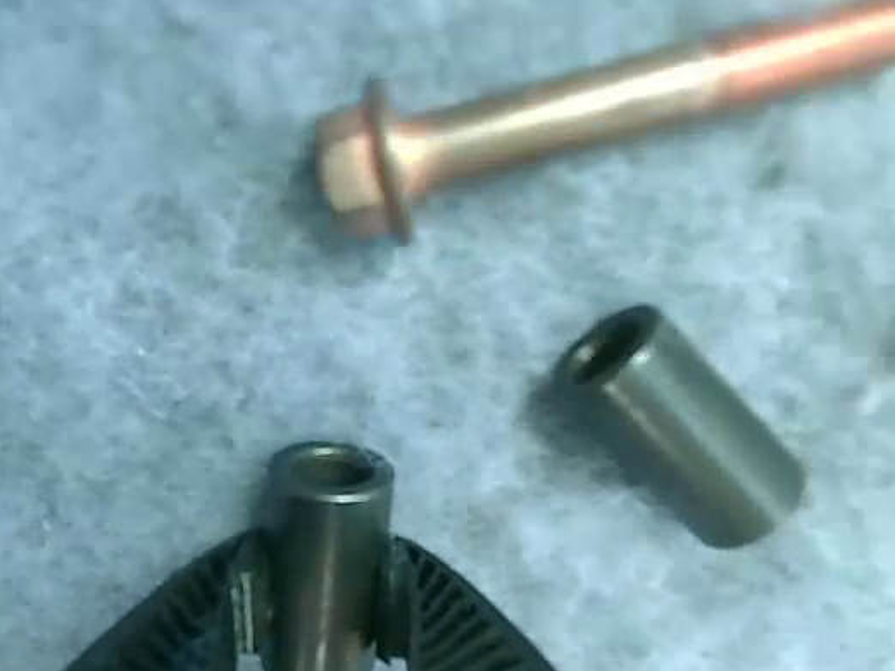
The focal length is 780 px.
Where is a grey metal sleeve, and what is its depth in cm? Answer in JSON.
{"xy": [650, 399], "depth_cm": 9.8}
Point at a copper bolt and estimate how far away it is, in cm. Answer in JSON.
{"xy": [380, 161], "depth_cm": 8.8}
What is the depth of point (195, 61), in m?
0.10
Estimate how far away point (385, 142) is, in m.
0.09
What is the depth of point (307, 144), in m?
0.10
